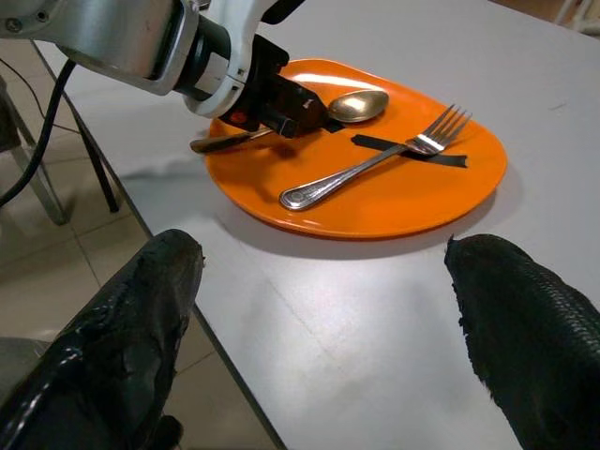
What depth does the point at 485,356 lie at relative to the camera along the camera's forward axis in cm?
8.2

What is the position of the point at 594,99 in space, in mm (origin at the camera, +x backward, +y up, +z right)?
(-395, 128, 308)

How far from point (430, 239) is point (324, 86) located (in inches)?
7.58

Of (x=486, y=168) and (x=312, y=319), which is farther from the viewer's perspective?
(x=486, y=168)

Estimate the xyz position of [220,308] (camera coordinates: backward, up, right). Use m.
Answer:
(-0.200, -0.046, -0.042)

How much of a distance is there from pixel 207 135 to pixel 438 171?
0.178m

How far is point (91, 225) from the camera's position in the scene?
1086mm

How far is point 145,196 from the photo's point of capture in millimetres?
254

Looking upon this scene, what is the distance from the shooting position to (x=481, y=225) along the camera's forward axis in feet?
0.823

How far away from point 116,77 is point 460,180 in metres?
0.229

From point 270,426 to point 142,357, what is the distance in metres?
0.117

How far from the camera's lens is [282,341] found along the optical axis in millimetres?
190

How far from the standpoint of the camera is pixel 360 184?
10.50 inches

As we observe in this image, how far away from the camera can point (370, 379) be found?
7.01 inches

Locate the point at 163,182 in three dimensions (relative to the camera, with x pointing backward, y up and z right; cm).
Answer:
(-26.5, 2.8, -9.6)

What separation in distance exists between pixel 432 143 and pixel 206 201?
0.584 ft

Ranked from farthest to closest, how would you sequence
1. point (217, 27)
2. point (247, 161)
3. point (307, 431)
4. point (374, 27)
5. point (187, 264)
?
1. point (374, 27)
2. point (247, 161)
3. point (217, 27)
4. point (307, 431)
5. point (187, 264)

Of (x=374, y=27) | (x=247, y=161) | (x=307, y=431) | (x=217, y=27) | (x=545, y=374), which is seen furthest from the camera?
(x=374, y=27)

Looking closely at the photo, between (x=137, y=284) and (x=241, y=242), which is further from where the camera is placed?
(x=241, y=242)

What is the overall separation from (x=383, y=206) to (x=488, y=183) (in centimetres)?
7.9

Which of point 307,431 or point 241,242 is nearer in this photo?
point 307,431

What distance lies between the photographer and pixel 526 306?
6.9 cm

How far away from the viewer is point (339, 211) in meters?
0.246
